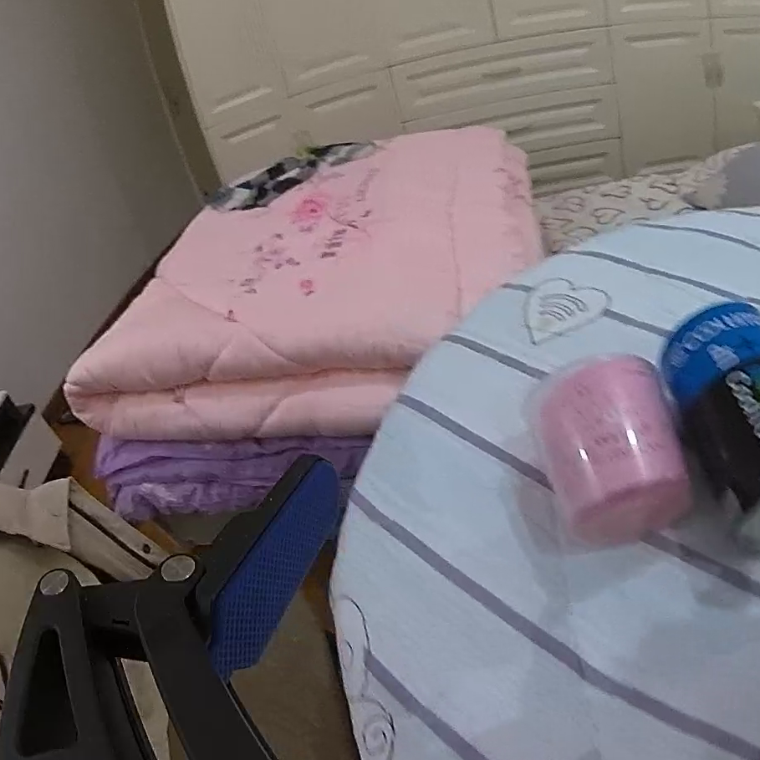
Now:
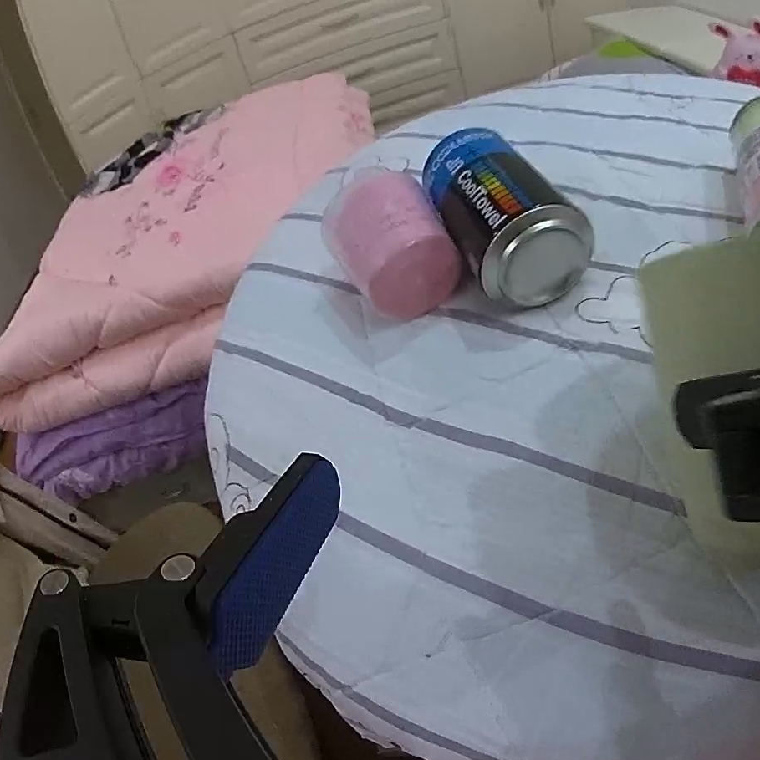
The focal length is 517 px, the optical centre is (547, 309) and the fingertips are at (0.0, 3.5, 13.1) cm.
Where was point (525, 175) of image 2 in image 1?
out of view
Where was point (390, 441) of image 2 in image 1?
[579, 704]
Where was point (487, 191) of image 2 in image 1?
out of view
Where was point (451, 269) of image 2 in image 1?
[685, 493]
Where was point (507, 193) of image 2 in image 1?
out of view
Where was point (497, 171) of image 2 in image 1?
out of view
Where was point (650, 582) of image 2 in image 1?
out of view
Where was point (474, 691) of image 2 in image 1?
out of view
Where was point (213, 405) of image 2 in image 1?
[347, 584]
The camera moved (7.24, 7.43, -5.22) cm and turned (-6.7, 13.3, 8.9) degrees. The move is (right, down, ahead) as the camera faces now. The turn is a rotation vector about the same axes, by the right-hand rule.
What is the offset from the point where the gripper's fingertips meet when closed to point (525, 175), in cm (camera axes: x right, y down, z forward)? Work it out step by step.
Match in image 1: out of view, so can't triangulate
Depth by eye ≈ 27.2 cm
Right of the camera ≈ -1.2 cm
Down from the camera ≈ -7.2 cm
Offset = (right, down, depth) - fingertips = (-1.2, -7.2, 27.2) - (0.0, 3.5, 13.1) = (-1.2, -10.7, 14.1) cm
Between the fingers? no
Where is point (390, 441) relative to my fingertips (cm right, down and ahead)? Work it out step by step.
Match in image 1: (579, 704)
Lens distortion: too large to triangulate
Depth by eye ≈ 22.9 cm
Right of the camera ≈ -7.4 cm
Down from the camera ≈ 6.2 cm
Offset = (right, down, depth) - fingertips = (-7.4, 6.2, 22.9) - (0.0, 3.5, 13.1) = (-7.4, 2.7, 9.8) cm
Between the fingers? no
